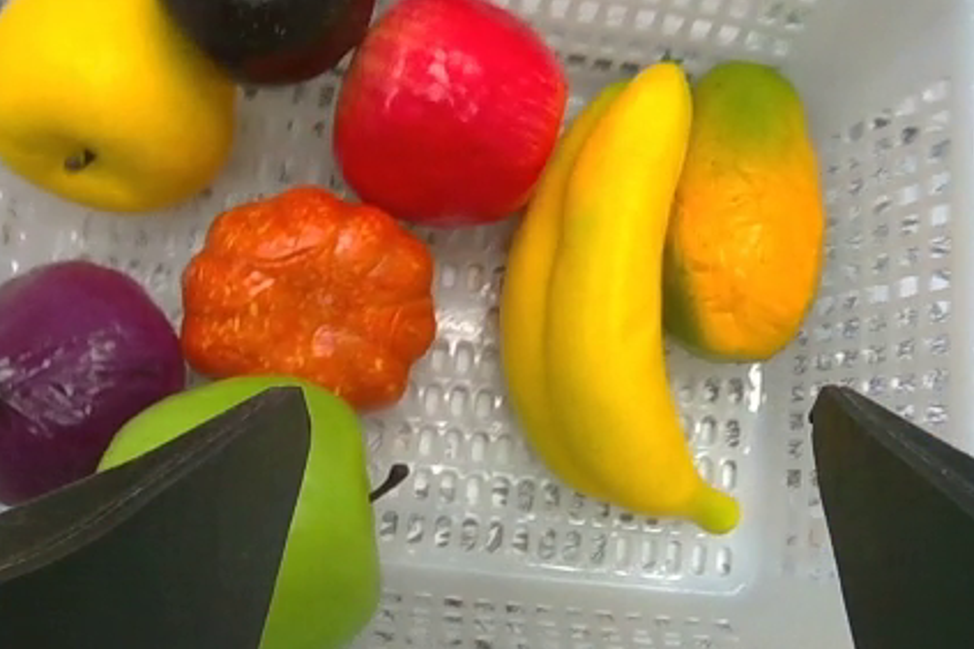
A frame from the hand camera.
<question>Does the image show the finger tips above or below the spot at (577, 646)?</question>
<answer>Above</answer>
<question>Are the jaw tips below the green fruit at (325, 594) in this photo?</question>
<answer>No</answer>
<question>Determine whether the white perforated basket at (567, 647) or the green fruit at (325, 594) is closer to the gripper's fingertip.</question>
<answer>The green fruit</answer>
